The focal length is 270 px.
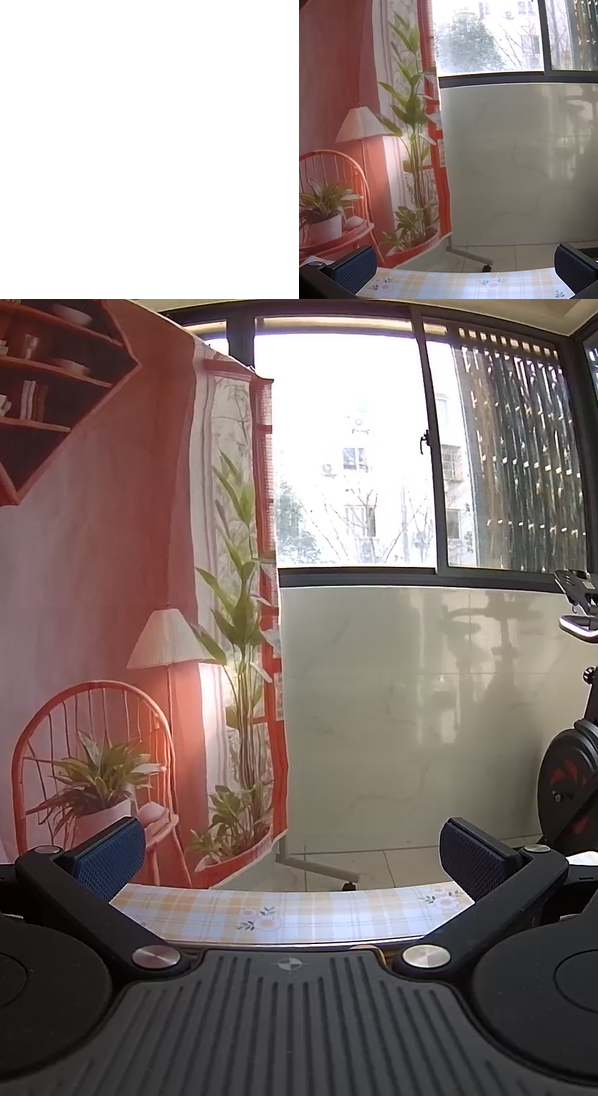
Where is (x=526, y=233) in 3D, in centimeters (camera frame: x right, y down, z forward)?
(47.5, 50.6, 156.0)

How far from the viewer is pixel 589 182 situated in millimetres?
1455

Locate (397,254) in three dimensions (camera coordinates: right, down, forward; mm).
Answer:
(-243, 476, 1178)

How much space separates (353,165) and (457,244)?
907 mm

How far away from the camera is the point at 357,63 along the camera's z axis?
993 mm

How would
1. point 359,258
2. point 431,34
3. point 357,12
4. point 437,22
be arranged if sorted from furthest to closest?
1. point 437,22
2. point 431,34
3. point 357,12
4. point 359,258

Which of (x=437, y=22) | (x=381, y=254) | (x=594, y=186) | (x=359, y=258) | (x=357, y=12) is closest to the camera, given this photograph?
(x=359, y=258)

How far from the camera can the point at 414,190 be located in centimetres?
126.4

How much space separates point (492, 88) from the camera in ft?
4.835

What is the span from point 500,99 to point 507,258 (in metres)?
0.910

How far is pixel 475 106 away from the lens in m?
1.500

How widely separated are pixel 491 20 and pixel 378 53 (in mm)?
793

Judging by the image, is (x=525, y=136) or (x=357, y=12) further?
(x=525, y=136)

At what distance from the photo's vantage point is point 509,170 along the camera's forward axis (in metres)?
1.523

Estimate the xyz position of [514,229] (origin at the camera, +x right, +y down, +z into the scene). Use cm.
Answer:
(39.6, 47.4, 156.6)

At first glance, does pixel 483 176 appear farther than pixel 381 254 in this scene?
Yes

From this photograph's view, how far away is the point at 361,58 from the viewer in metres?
1.010

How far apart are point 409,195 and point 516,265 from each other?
2.381 ft

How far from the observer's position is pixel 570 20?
4.862 feet

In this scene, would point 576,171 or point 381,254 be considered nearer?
point 381,254

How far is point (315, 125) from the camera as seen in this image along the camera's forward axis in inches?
34.66

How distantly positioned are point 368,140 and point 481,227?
0.897 metres

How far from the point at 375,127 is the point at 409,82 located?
273 mm
